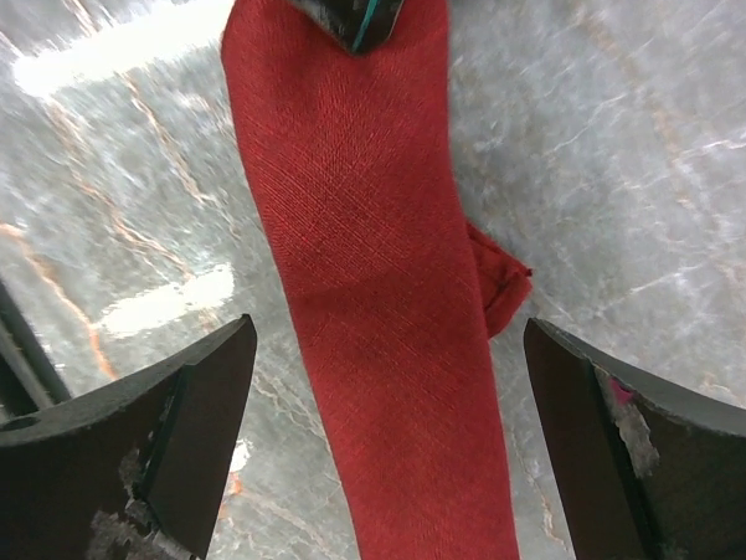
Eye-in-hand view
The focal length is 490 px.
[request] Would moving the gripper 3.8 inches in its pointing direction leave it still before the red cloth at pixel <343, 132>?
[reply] Nope.
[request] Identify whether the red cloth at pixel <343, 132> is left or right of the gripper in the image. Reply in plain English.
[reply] To bring the tool in line with the red cloth at pixel <343, 132>, nudge it left.
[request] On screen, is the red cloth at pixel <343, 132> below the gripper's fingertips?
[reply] Nope.
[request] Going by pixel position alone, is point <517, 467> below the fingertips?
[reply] Yep.
